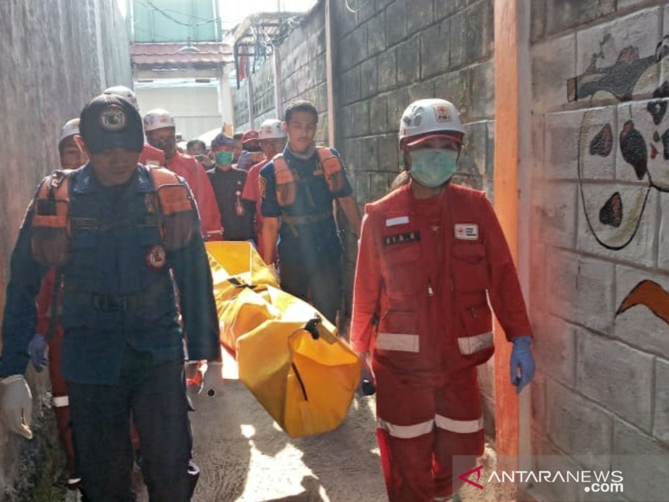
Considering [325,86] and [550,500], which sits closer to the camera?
[550,500]

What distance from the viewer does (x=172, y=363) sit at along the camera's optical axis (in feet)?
8.41

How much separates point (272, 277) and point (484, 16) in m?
2.00

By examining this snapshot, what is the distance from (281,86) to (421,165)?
7937 mm

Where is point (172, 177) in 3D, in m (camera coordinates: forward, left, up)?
(2.62, 0.67, 0.30)

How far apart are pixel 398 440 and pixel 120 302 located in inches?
52.2

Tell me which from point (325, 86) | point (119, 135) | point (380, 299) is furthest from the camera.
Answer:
point (325, 86)

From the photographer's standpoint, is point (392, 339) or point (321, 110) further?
point (321, 110)

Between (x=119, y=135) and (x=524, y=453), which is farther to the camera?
(x=524, y=453)

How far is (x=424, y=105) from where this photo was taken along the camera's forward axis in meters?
2.73

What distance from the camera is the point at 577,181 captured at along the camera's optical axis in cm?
263

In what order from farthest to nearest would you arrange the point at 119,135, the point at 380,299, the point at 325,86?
the point at 325,86, the point at 380,299, the point at 119,135

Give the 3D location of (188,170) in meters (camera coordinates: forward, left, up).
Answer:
(5.55, 1.27, 0.70)

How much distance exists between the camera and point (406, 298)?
108 inches

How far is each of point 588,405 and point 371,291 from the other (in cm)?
104

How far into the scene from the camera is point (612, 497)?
2.55 metres

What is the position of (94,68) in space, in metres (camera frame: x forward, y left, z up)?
(8.32, 3.12, 2.37)

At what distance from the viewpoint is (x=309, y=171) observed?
14.9ft

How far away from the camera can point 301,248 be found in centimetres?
459

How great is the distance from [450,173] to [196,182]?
330 centimetres

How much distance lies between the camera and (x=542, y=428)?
3080 mm

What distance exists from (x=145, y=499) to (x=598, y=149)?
9.55ft

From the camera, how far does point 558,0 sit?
2678 millimetres
